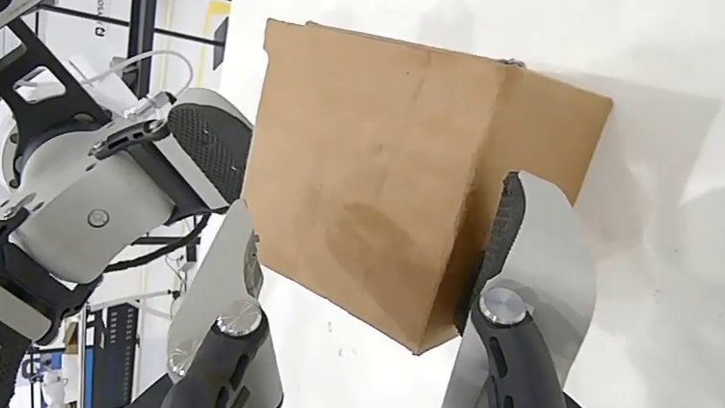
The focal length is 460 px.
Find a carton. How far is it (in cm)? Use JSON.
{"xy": [371, 169], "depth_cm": 13.3}
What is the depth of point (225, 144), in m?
0.171
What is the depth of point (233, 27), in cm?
55.7
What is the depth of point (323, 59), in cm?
14.0
